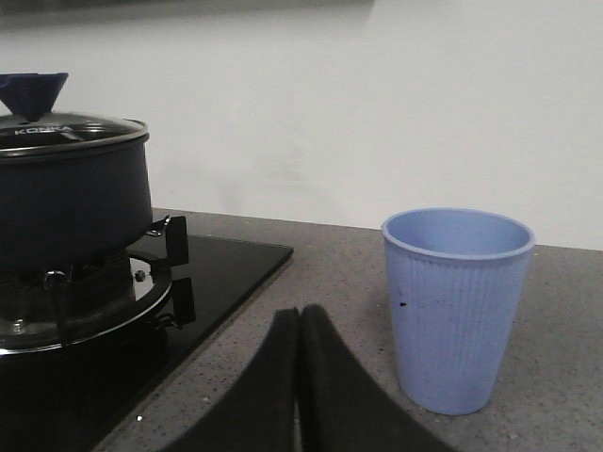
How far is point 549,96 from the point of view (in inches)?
19.10

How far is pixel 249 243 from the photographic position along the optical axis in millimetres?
526

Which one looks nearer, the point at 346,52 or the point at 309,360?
the point at 309,360

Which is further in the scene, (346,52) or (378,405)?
(346,52)

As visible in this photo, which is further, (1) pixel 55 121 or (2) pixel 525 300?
(2) pixel 525 300

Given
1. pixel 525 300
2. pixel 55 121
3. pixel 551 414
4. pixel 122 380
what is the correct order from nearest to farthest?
pixel 551 414, pixel 122 380, pixel 55 121, pixel 525 300

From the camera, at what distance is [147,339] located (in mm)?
351

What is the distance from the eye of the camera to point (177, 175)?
66.0 centimetres

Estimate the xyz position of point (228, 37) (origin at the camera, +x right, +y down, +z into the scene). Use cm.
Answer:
(-9.6, -22.5, 58.3)

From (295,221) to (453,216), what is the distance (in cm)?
33.8

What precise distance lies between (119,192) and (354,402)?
1.077 ft

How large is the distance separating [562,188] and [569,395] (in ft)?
0.928

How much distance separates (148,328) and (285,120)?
320 mm

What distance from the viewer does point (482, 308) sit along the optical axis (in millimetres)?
237

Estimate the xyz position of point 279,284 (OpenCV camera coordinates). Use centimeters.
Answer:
(-2.5, 6.7, 45.0)

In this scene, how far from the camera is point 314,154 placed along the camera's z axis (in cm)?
58.7

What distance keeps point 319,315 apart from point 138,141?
315 mm

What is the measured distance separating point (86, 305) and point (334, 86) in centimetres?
36.1

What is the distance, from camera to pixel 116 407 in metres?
0.282

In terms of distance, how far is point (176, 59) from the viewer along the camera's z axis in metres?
0.612

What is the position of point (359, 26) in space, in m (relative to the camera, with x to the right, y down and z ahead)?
(0.062, -0.216, 0.530)

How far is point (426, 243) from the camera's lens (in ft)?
0.991

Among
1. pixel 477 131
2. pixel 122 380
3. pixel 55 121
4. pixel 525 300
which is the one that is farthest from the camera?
pixel 477 131
